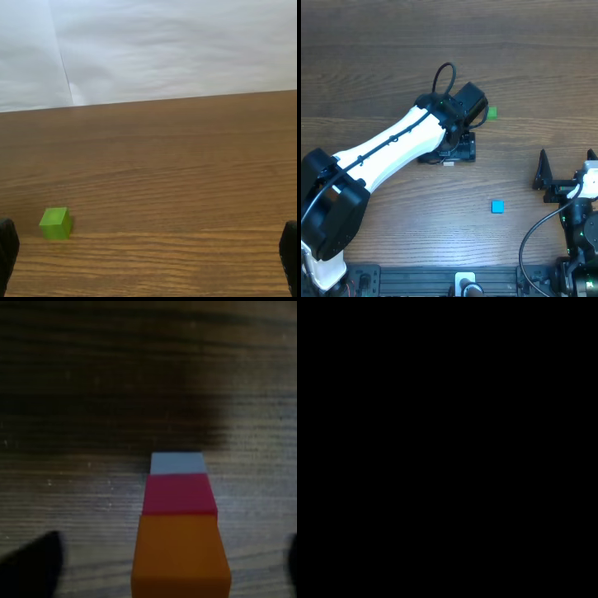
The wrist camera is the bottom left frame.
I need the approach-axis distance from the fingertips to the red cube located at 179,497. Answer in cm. 1.1 centimeters
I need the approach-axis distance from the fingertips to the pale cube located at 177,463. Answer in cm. 4.0 centimeters
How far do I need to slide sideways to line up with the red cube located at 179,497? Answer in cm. right 0.2 centimeters
